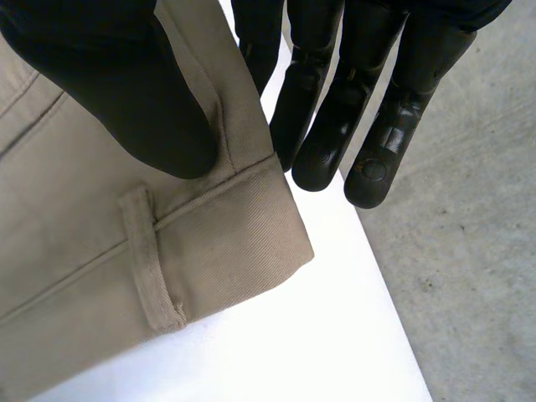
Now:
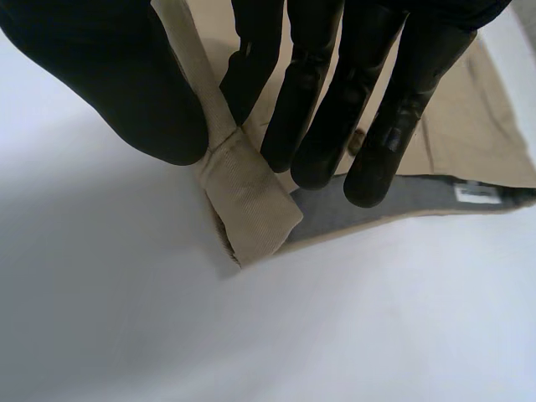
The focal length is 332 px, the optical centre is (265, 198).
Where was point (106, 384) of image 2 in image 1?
out of view
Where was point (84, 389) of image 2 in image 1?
out of view
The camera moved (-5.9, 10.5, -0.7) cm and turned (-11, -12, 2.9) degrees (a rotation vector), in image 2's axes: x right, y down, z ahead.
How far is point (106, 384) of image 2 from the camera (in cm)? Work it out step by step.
Match in image 1: out of view, so can't triangulate
Depth ≈ 15.4 cm
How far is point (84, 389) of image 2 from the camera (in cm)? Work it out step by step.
Match in image 1: out of view, so can't triangulate
Depth ≈ 14.9 cm
